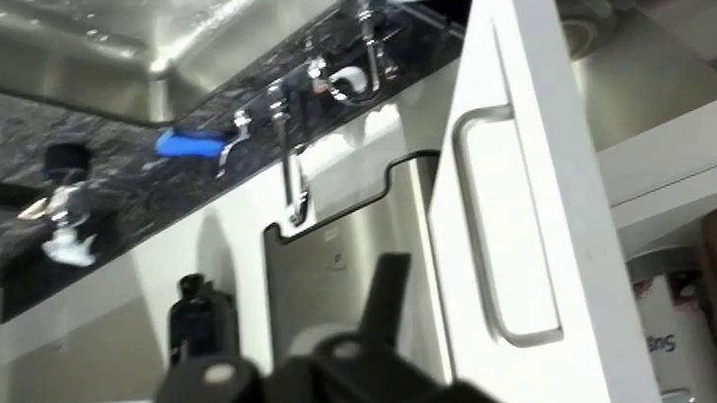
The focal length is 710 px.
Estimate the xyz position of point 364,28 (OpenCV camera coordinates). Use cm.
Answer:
(1.3, -27.9, 116.4)

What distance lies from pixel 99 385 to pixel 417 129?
4.064ft

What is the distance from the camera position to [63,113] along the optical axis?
1448mm

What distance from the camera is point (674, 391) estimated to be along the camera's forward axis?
1.963 ft

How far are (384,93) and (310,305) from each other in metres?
0.388

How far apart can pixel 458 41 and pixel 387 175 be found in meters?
0.293

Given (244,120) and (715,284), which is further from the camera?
(244,120)

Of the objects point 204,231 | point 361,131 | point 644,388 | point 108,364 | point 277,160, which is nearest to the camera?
point 644,388

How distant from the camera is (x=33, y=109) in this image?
1.431 m

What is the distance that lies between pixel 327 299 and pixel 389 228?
13.6cm

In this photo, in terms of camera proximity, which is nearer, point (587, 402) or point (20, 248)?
point (587, 402)

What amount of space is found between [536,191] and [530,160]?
0.013 meters

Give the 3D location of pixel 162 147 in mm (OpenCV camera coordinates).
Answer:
(-402, -113, 1576)

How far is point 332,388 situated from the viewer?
0.357ft

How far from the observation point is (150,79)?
157.2 cm

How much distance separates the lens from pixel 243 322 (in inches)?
58.35

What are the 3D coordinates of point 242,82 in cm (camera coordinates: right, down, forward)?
(-21.3, -22.4, 139.1)

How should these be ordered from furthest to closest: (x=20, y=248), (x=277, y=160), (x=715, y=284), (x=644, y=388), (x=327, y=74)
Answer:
(x=20, y=248) → (x=277, y=160) → (x=327, y=74) → (x=715, y=284) → (x=644, y=388)

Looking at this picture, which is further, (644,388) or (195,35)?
(195,35)

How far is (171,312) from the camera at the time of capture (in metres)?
1.525

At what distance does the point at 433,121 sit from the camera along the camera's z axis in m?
1.114

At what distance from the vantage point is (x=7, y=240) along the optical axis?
2152 millimetres

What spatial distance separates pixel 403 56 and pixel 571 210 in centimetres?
91.6
